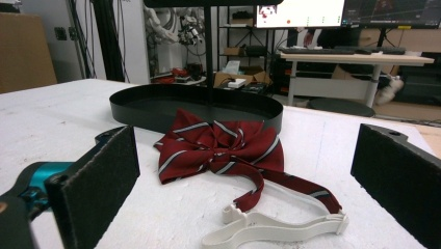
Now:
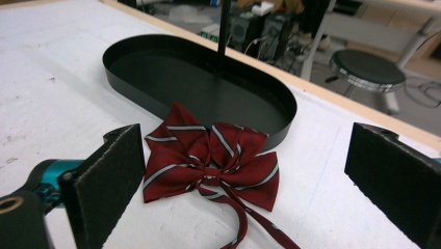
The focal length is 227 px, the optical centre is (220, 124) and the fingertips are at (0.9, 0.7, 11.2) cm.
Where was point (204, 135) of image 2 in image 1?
[208, 128]
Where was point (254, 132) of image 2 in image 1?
[251, 121]
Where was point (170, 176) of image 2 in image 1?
[183, 159]
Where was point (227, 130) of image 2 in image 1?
[227, 122]
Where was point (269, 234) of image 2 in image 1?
[286, 188]
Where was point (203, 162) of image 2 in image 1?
[211, 146]
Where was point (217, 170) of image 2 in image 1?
[226, 149]
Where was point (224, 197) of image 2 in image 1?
[236, 164]
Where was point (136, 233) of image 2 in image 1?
[158, 205]
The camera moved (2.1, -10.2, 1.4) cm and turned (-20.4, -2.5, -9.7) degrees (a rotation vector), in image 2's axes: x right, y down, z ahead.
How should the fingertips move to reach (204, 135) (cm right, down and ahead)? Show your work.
Same point in image 1: (208, 128)
Lens distortion: small
Corrected for the turn = (208, 128) rotated by (20.4, 2.5, 9.7) degrees = (224, 43)
Parallax in y = 43 - 135 = -92 px
Pixels from centre = 43 - 124 = -81 px
Depth = (focal length × move down - pixels from centre × move ahead) / parallax = (227 × (-10.2) - (-81) × 1.4) / (-92) = (-2315.4 - (-113.4)) / (-92) = -2202 / (-92) = 23.9 cm
Right of the camera = (x - centre x) × depth / focal length = (204 - 220) × 23.9 / 227 = -1.7 cm
Down from the camera = (y - centre y) × depth / focal length = (135 - 124) × 23.9 / 227 = 1.2 cm
Offset = (right, down, depth) - fingertips = (-1.7, 1.2, 23.9) - (0.9, 0.7, 11.2) = (-2.6, 0.5, 12.7) cm
If I closed now, would that point be between the fingertips? no
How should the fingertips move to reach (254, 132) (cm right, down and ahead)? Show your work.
Same point in image 1: (251, 121)
Lens distortion: small
Corrected for the turn = (251, 121) rotated by (20.4, 2.5, 9.7) degrees = (271, 43)
Parallax in y = 43 - 132 = -89 px
Pixels from centre = 43 - 124 = -81 px
Depth = (focal length × move down - pixels from centre × move ahead) / parallax = (227 × (-10.2) - (-81) × 1.4) / (-89) = (-2315.4 - (-113.4)) / (-89) = -2202 / (-89) = 24.7 cm
Right of the camera = (x - centre x) × depth / focal length = (254 - 220) × 24.7 / 227 = 3.7 cm
Down from the camera = (y - centre y) × depth / focal length = (132 - 124) × 24.7 / 227 = 0.9 cm
Offset = (right, down, depth) - fingertips = (3.7, 0.9, 24.7) - (0.9, 0.7, 11.2) = (2.8, 0.2, 13.5) cm
If I closed now, would that point be between the fingertips? no
